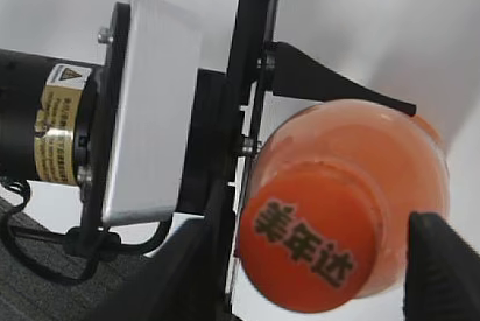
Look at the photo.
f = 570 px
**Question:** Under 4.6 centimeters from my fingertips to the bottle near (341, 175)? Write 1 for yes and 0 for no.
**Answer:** 1

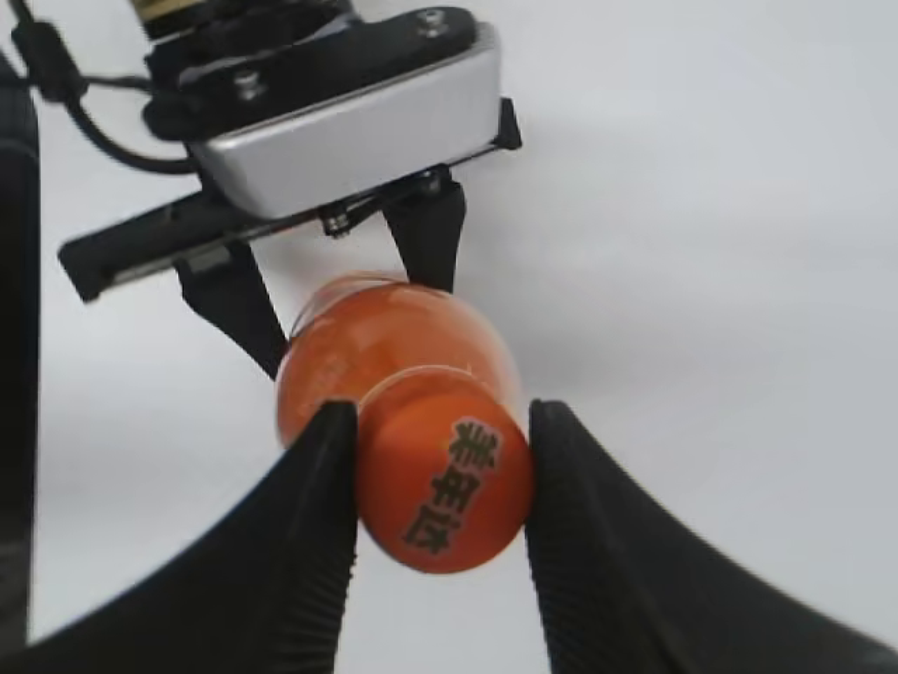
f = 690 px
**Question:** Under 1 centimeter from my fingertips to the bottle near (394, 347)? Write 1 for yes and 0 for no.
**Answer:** 0

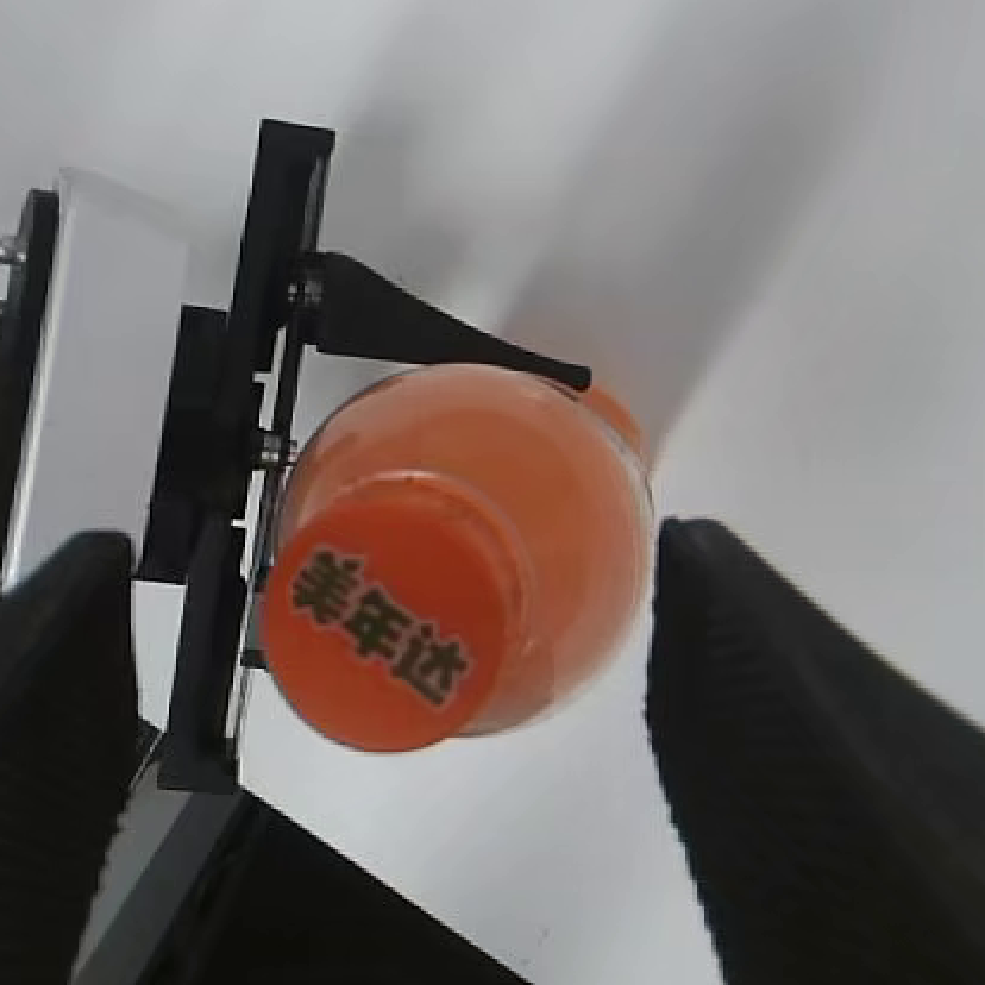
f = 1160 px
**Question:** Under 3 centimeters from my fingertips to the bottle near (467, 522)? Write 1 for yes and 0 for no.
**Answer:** 1

